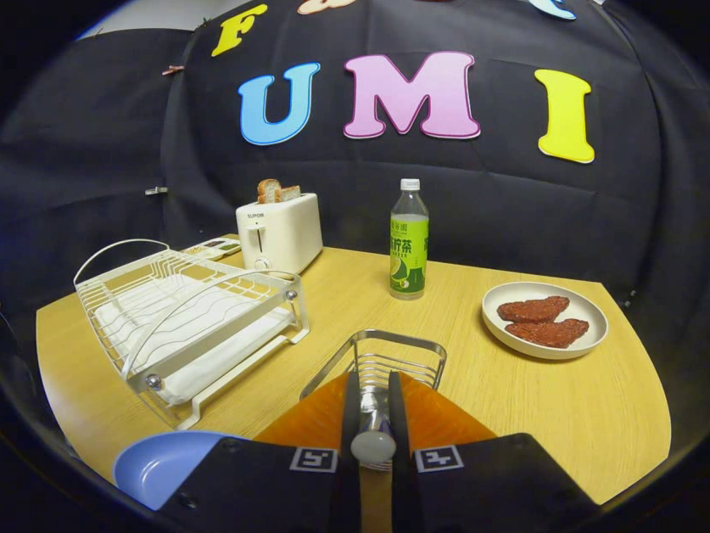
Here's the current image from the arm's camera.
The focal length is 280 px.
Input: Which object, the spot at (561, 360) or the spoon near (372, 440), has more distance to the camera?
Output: spot at (561, 360)
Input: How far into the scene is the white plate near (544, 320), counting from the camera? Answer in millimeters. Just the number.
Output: 310
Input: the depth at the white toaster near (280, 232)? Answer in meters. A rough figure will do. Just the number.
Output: 0.47
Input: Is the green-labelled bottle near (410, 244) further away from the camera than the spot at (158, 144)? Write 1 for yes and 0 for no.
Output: 0
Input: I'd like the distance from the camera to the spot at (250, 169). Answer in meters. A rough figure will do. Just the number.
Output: 0.77
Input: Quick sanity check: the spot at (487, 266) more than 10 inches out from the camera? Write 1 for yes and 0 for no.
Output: 1
